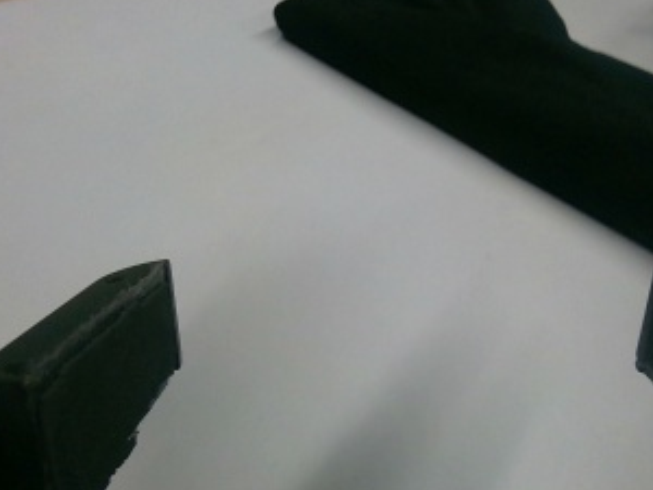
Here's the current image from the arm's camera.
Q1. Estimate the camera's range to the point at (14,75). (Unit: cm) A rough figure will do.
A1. 27 cm

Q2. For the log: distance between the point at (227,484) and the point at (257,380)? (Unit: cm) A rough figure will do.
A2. 3 cm

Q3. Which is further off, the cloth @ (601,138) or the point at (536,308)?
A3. The cloth @ (601,138)

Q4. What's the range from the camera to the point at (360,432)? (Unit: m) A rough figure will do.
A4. 0.16 m

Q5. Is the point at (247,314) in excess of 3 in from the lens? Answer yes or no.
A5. Yes

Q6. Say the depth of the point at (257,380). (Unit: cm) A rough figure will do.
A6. 17 cm

